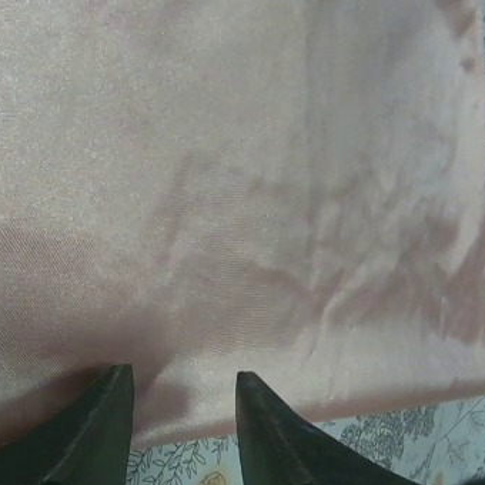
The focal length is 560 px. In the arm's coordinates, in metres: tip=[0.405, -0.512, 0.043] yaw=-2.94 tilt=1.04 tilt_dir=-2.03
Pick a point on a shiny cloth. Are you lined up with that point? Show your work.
Shiny cloth: at (24, 179)
Spot straight below the gripper: (148, 372)
Offset right in the image: about -0.038 m
Offset up in the image: about 0.051 m
Image right, in the arm's axes = (cos(yaw), sin(yaw)) = (cos(-2.94), sin(-2.94)) = (-0.980, -0.200)
Image up, in the arm's axes = (-sin(yaw), cos(yaw)) = (0.200, -0.980)
Move = offset right * image right + offset up * image up = -0.038 * (-0.980, -0.200) + 0.051 * (0.200, -0.980) = (0.047, -0.042) m
Goal = tip + move = (0.405, -0.512) + (0.047, -0.042) = (0.452, -0.554) m
Distance to move = sqrt(0.047^2 + (-0.042)^2) = 0.063 m
Lined up (within 0.02 m)? 0.063 >= 0.02, so no
